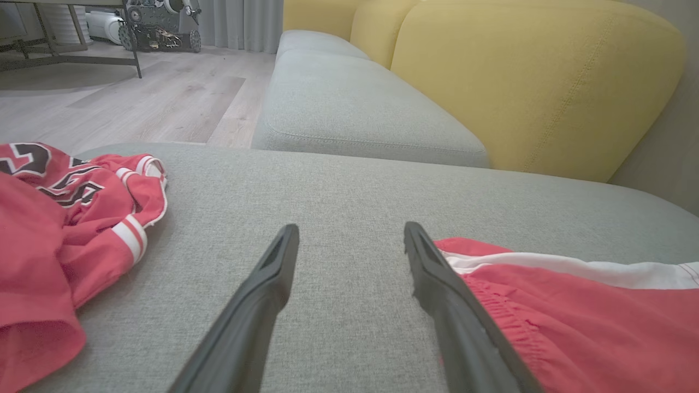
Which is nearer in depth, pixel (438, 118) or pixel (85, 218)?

It's pixel (85, 218).

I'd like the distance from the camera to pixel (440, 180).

It's roughly 37.0cm from the lens.

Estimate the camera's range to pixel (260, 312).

Looks like 6.9cm.

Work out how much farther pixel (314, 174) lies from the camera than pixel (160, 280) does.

My estimate is 15.1cm.

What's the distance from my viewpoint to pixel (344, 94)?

I'd estimate 69.7cm.

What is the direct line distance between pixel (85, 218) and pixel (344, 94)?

I get 61.7cm.

